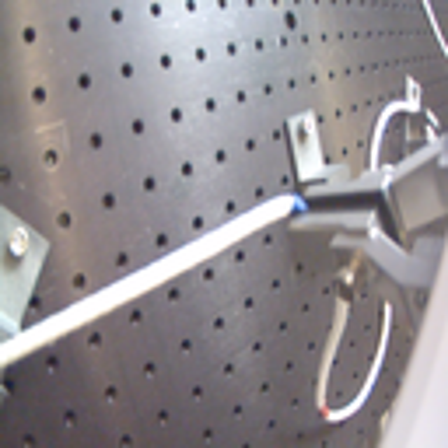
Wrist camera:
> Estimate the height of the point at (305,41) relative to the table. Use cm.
0.0 centimeters
